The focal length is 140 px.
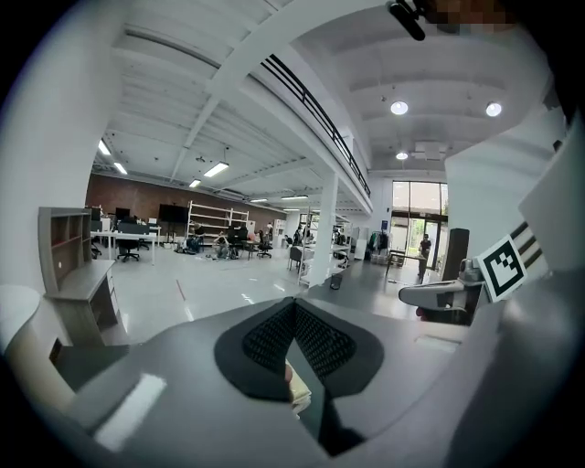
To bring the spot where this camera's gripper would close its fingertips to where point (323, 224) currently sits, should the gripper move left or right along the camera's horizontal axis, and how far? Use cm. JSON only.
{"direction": "right", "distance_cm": 65.4}

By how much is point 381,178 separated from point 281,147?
736.8 centimetres

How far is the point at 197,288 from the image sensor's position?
2.36 metres

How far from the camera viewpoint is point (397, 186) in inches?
268.02

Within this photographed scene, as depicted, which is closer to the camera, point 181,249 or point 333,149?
point 333,149

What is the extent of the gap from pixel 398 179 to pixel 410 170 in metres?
1.04

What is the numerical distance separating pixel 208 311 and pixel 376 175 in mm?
9651

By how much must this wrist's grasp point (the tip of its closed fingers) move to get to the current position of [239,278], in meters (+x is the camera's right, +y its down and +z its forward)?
(-1.395, 1.163, 3.226)

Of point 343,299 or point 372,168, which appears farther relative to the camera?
point 372,168

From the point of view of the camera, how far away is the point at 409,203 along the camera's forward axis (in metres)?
6.41

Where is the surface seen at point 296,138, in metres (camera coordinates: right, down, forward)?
(0.060, -1.397, 1.837)

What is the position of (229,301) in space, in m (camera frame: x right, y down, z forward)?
(-1.138, 1.269, 2.222)

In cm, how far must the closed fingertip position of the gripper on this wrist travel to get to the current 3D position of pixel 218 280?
354.3

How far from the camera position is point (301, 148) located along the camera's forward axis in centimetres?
210.3

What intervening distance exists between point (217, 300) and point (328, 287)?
2205 millimetres

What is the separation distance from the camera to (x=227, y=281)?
119.35 inches

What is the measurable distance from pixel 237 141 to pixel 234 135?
184 millimetres

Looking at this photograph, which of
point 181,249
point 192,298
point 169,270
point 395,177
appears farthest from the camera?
point 395,177

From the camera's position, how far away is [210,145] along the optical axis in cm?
247.6

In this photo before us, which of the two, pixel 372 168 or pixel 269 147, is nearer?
pixel 269 147

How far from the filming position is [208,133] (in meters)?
2.06

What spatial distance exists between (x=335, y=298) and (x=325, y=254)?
94.2cm

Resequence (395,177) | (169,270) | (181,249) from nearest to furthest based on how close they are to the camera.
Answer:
1. (169,270)
2. (181,249)
3. (395,177)

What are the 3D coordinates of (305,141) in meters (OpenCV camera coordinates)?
(0.203, -1.399, 1.905)

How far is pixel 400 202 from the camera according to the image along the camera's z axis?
664.8 cm

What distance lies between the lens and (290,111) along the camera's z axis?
154.7cm

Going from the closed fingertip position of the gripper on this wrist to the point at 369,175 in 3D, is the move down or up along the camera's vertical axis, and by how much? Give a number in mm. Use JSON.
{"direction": "up", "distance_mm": 3537}
